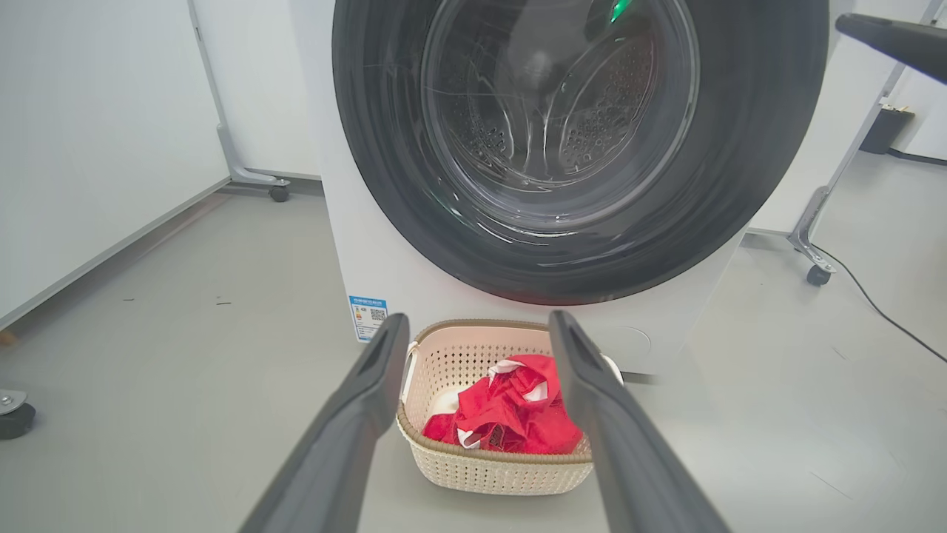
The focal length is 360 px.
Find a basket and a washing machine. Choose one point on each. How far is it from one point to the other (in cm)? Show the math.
Basket: pixel (459, 346), depth ≈ 55.3 cm
Washing machine: pixel (590, 158), depth ≈ 48.0 cm
Difference in the image plane ≈ 31.7 cm
Depth difference = 55.3 − 48.0 = 7.3 cm
Distance = √(difference in the image plane² + depth difference²) = √(31.7² + 7.3²) = 32.5 cm
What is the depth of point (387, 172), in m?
0.467
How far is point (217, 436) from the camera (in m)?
0.463
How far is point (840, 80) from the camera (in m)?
0.843
